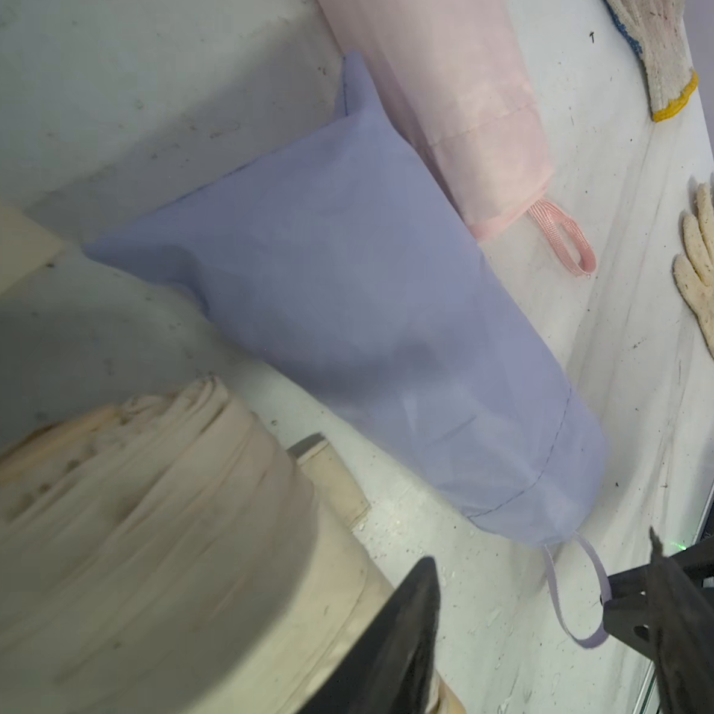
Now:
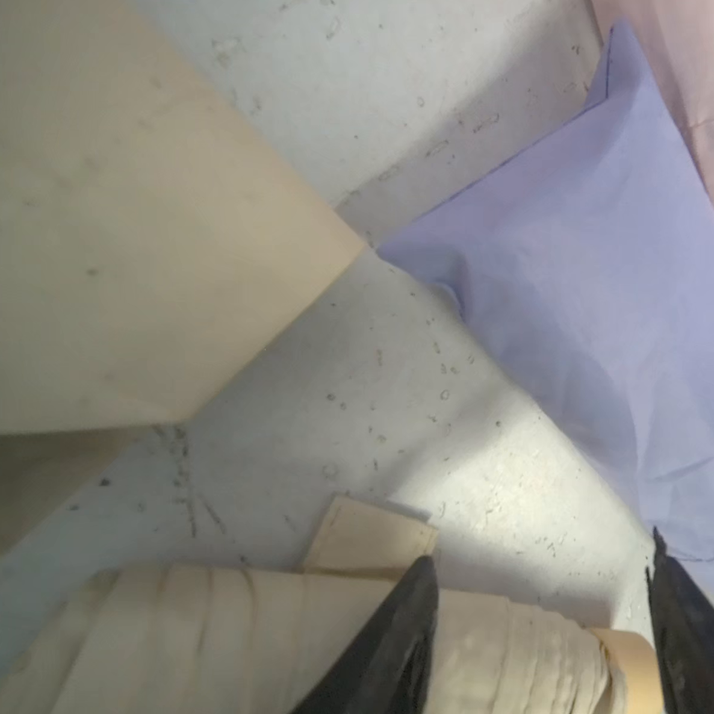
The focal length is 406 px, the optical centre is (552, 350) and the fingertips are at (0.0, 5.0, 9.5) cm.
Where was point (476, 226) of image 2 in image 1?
[206, 227]
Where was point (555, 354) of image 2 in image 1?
[307, 333]
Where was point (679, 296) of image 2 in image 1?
[429, 284]
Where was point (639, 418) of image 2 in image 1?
[403, 391]
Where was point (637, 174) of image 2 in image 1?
[372, 181]
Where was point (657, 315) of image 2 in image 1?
[403, 300]
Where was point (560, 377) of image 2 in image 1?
[316, 354]
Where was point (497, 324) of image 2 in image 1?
[239, 310]
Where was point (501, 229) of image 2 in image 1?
[233, 229]
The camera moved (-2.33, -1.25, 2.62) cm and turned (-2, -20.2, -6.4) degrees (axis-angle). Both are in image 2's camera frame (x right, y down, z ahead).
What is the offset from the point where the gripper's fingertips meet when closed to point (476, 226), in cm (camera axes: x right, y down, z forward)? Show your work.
Match in image 1: (206, 227)
Lens distortion: small
With the camera's turn undone = (206, 227) rotated by (2, 20.2, 6.4) degrees = (413, 212)
Disparity in x = 413 - 476 = -63 px
Pixels from centre = 413 - 552 = -139 px
Depth = (focal length * move right - pixels from centre * move ahead) / disparity = (406 * (-2.33) - (-139) * 2.62) / (-63) = (-945.98 - (-364.18)) / (-63) = -581.8 / (-63) = 9.2 cm
Right of the camera: about -1.7 cm
Down from the camera: about -2.6 cm
From the fingertips = (right, down, depth) - fingertips = (-1.7, -2.6, 9.2) - (0.0, 5.0, 9.5) = (-1.7, -7.6, -0.3) cm
If I closed now, would that point be between the fingertips? no
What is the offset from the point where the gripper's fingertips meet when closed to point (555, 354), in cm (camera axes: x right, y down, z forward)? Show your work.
Match in image 1: (307, 333)
Lens distortion: small
With the camera's turn undone = (307, 333) rotated by (2, 20.2, 6.4) degrees = (477, 305)
Disparity in x = 477 - 555 = -78 px
Pixels from centre = 477 - 552 = -75 px
Depth = (focal length * move right - pixels from centre * move ahead) / disparity = (406 * (-2.33) - (-75) * 2.62) / (-78) = (-945.98 - (-196.5)) / (-78) = -749.48 / (-78) = 9.6 cm
Right of the camera = (x - centre x) * depth / focal length = (555 - 552) * 9.6 / 406 = 0.1 cm
Down from the camera = (y - centre y) * depth / focal length = (354 - 350) * 9.6 / 406 = 0.1 cm
From the fingertips = (right, down, depth) - fingertips = (0.1, 0.1, 9.6) - (0.0, 5.0, 9.5) = (0.1, -4.9, 0.1) cm
If I closed now, would that point be between the fingertips? no
